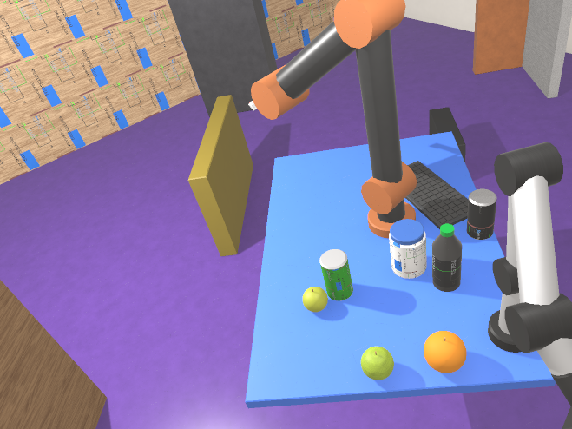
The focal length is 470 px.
[INFO] lens-to-jar at pixel x=408, y=248 distance (meters): 1.08
[INFO] line length the jar at pixel x=408, y=248 to the bottle at pixel x=446, y=260 (meters): 0.09
[INFO] the surface at x=375, y=200 camera range (meters): 1.22
[INFO] the keyboard at pixel x=437, y=197–the surface at x=24, y=277 distance (meters): 2.28
